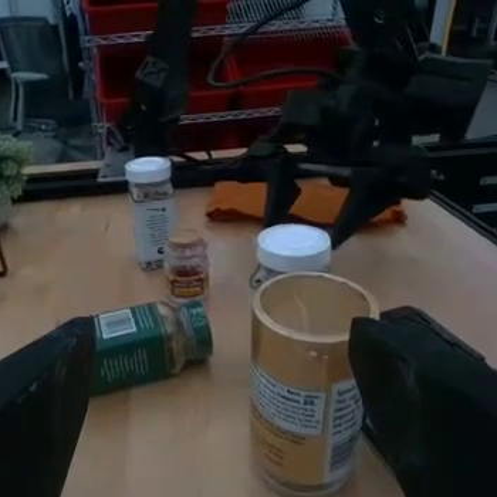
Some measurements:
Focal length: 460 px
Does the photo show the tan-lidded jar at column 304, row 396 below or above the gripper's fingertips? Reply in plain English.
In the photo, the tan-lidded jar at column 304, row 396 is below the gripper's fingertips.
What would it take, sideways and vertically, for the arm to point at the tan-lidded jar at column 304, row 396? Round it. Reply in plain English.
The in-plane displacement between the gripper axis and the tan-lidded jar at column 304, row 396 amounts to 4 centimetres to the right and 7 centimetres down.
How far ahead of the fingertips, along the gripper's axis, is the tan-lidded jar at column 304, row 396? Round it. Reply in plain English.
The remaining forward travel before the fingers are even with the tan-lidded jar at column 304, row 396 is 8 centimetres.
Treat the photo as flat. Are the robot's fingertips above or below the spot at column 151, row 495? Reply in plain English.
In the photo, the robot's fingertips are above the spot at column 151, row 495.
